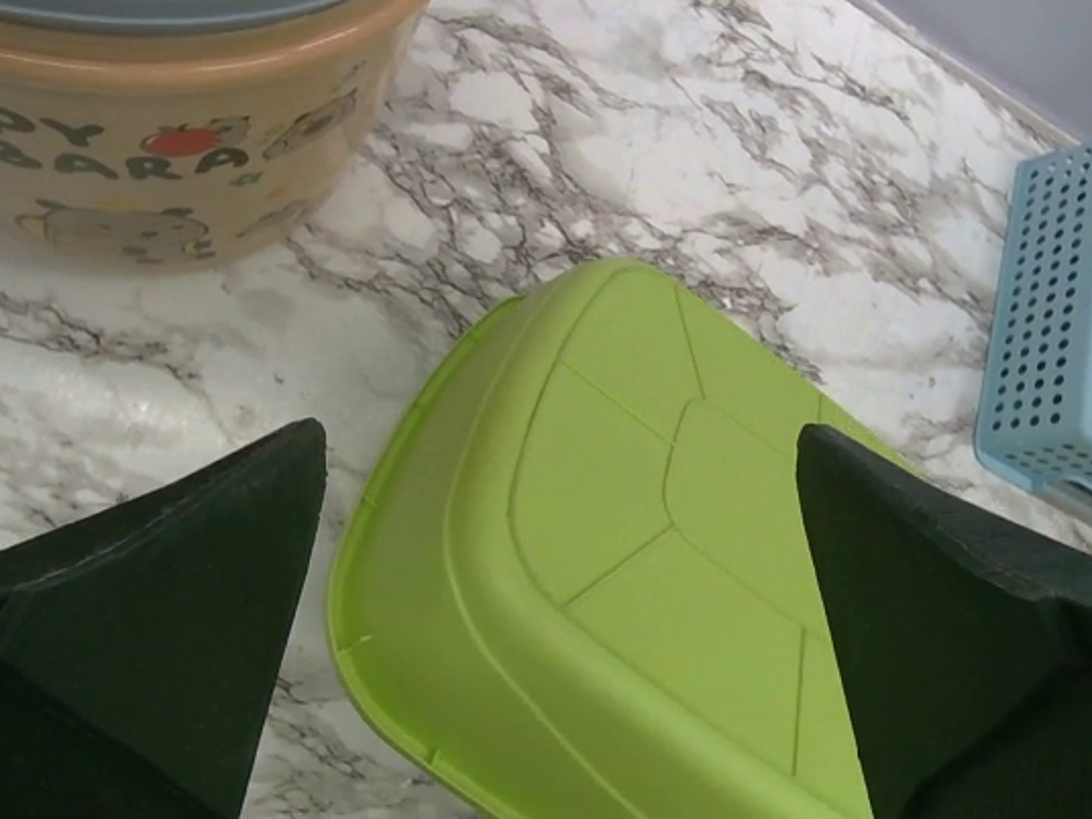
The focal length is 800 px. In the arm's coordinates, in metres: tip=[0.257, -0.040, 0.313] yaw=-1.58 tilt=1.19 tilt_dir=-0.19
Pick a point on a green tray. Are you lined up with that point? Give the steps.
Green tray: pixel (577, 614)
Going straight down, the gripper lands at: (355, 515)
Error right in the image ~ 0.056 m
Error up in the image ~ -0.038 m
Image right, in the arm's axes = (cos(yaw), sin(yaw)) = (cos(-1.58), sin(-1.58)) = (-0.009, -1.000)
Image up, in the arm's axes = (-sin(yaw), cos(yaw)) = (1.000, -0.009)
Move = error right * image right + error up * image up = 0.056 * (-0.009, -1.000) + (-0.038) * (1.000, -0.009) = (-0.039, -0.056) m
New position = tip + move = (0.257, -0.040) + (-0.039, -0.056) = (0.218, -0.096) m
Length of the move = sqrt((-0.039)**2 + (-0.056)**2) = 0.068 m
Lined up (within 0.02 m)? 0.068 >= 0.02, so no
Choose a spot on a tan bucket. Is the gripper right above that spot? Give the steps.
Tan bucket: pixel (155, 155)
Going straight down, the gripper lands at: (355, 515)
Error right in the image ~ -0.089 m
Error up in the image ~ 0.101 m
Image right, in the arm's axes = (cos(yaw), sin(yaw)) = (cos(-1.58), sin(-1.58)) = (-0.009, -1.000)
Image up, in the arm's axes = (-sin(yaw), cos(yaw)) = (1.000, -0.009)
Move = error right * image right + error up * image up = -0.089 * (-0.009, -1.000) + 0.101 * (1.000, -0.009) = (0.102, 0.088) m
New position = tip + move = (0.257, -0.040) + (0.102, 0.088) = (0.359, 0.048) m
Length of the move = sqrt(0.102**2 + 0.088**2) = 0.135 m
Lined up (within 0.02 m)? 0.135 >= 0.02, so no
